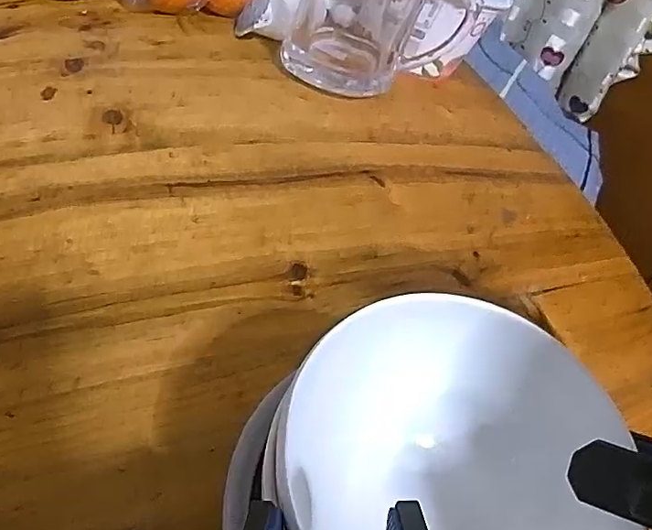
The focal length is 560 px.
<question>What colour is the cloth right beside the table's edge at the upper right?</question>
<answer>Light blue</answer>
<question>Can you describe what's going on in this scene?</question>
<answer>A wooden table with visible grain and knots fills most of the view, with a stack of white bowls at the bottom near the black gripper. A clear mug and a few other items, including something orange, sit along the far side. Patterned fabric with heart shapes is visible beyond the table at the top right.</answer>
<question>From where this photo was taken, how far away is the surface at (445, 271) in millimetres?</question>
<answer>About 291 millimetres from the camera.</answer>
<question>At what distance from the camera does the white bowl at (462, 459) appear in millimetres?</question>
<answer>About 162 millimetres from the camera.</answer>
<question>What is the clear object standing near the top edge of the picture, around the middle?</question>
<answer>It is a clear glass mug with a handle.</answer>
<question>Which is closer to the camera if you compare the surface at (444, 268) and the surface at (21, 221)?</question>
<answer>The surface at (21, 221) is in front.</answer>
